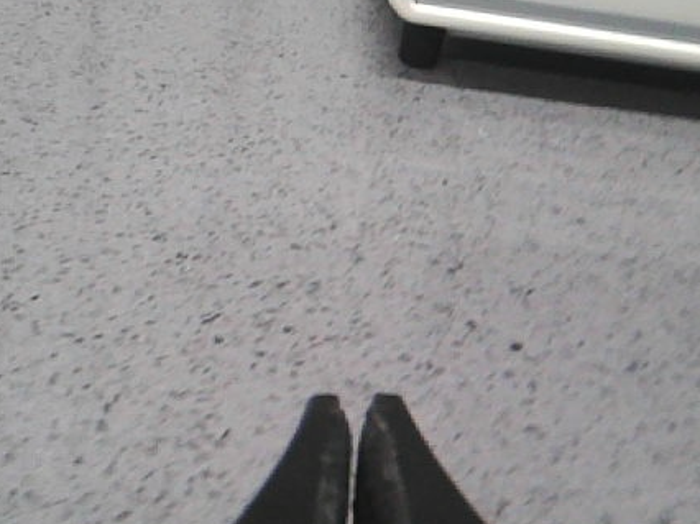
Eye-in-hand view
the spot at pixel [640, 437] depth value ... 19.0 cm
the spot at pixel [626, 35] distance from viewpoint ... 30.3 cm
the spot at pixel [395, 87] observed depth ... 32.4 cm
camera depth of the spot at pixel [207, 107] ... 28.8 cm
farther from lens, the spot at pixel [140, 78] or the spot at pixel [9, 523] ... the spot at pixel [140, 78]
